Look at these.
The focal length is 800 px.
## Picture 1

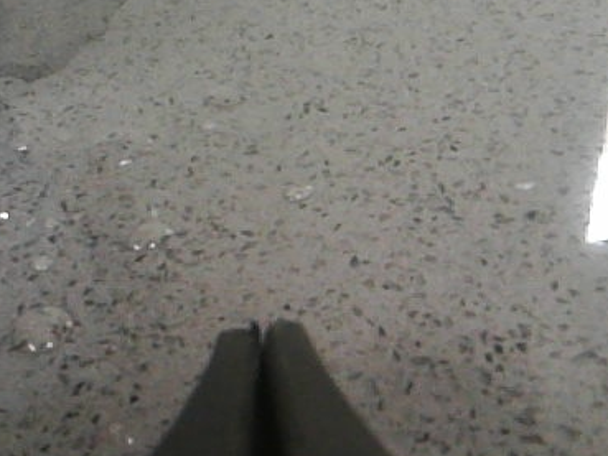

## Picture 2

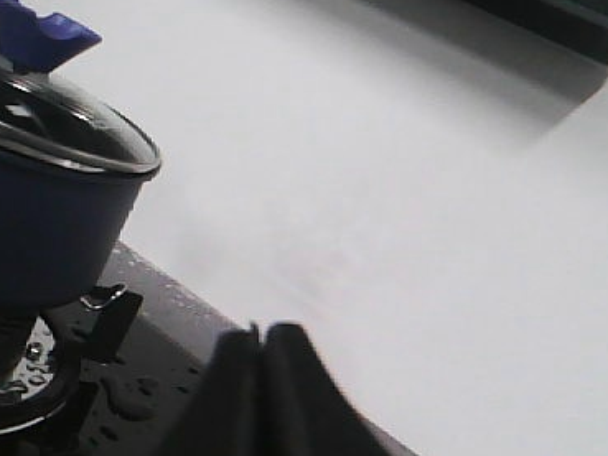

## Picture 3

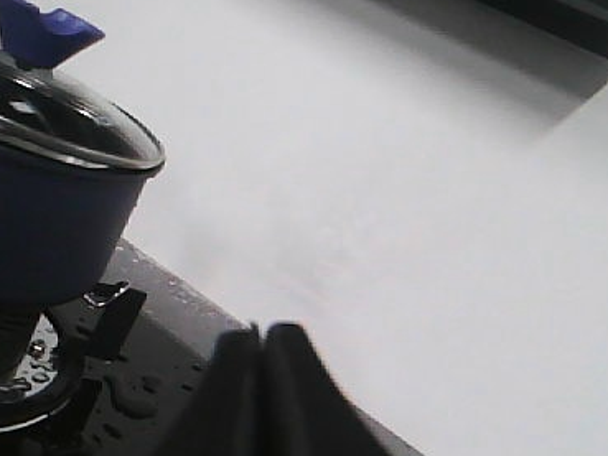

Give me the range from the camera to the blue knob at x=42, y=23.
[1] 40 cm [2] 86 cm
[1] 40 cm
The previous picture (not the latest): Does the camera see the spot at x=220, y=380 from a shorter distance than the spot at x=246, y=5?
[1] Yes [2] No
[1] Yes
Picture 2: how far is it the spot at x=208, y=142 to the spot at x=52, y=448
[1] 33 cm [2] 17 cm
[1] 33 cm
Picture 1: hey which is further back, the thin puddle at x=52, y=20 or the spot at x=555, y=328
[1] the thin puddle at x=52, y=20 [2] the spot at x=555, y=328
[1] the thin puddle at x=52, y=20
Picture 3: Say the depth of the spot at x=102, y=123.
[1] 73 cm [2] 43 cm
[2] 43 cm
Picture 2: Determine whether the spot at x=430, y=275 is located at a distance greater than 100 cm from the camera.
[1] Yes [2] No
[2] No
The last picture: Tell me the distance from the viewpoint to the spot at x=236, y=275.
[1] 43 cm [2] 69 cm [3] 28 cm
[2] 69 cm
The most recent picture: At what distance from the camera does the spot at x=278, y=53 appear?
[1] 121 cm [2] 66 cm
[2] 66 cm
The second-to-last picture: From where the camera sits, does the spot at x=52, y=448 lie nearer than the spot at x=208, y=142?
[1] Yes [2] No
[1] Yes
